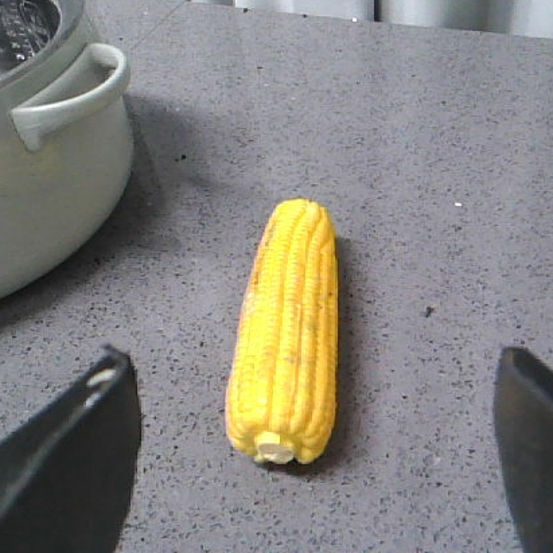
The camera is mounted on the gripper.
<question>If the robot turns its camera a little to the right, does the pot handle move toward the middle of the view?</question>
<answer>no</answer>
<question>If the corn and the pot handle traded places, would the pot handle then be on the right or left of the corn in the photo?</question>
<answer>right</answer>
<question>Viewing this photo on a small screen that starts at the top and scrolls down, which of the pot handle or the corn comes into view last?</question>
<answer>the corn</answer>
